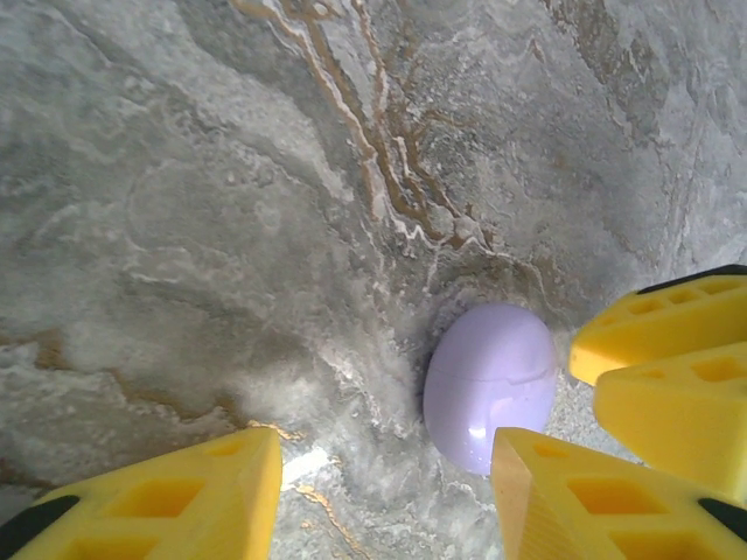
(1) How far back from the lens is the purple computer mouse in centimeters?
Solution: The camera is 11.9 cm from the purple computer mouse.
